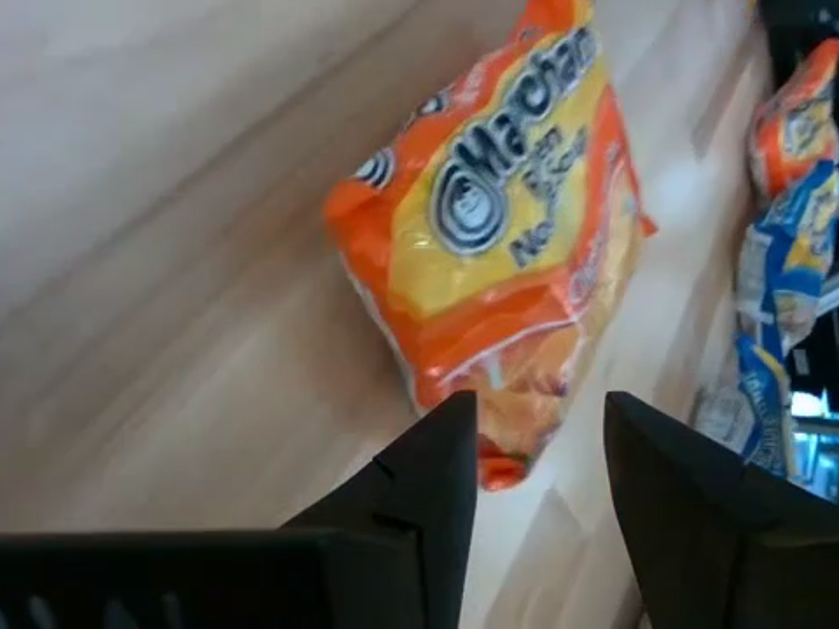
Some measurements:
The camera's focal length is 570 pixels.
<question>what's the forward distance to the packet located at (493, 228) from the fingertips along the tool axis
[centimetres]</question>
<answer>4.0 centimetres.</answer>
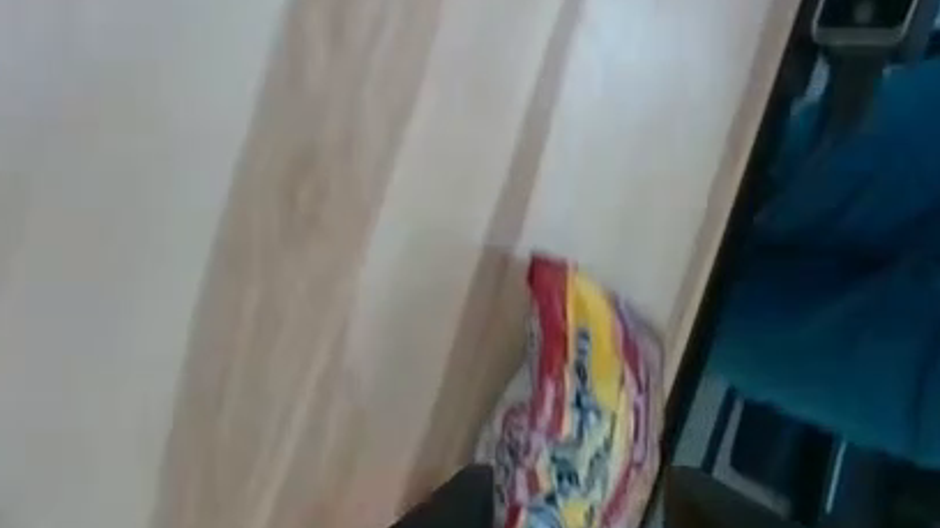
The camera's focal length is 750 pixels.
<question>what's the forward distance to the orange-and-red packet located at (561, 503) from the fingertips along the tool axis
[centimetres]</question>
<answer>12.4 centimetres.</answer>
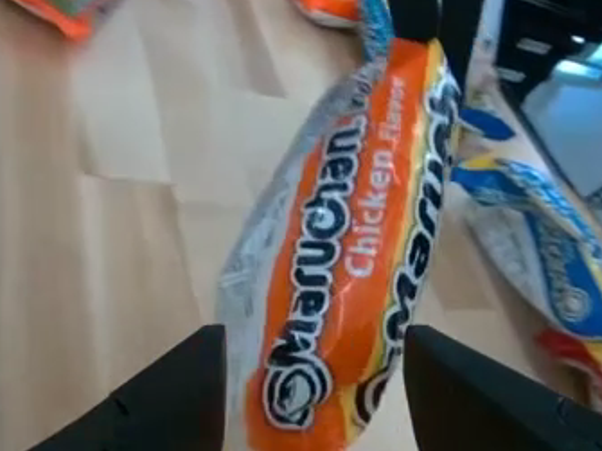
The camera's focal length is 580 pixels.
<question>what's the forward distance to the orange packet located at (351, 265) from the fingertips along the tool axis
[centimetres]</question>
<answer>1.1 centimetres.</answer>
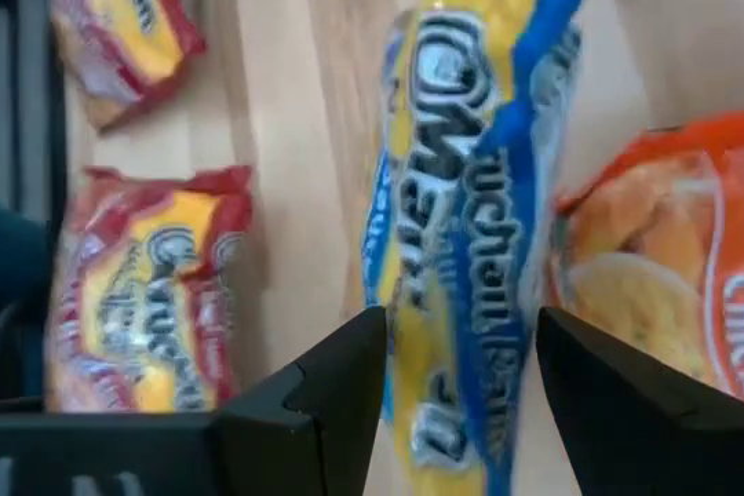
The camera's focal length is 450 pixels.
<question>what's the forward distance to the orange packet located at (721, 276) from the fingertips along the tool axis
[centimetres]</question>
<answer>1.6 centimetres.</answer>
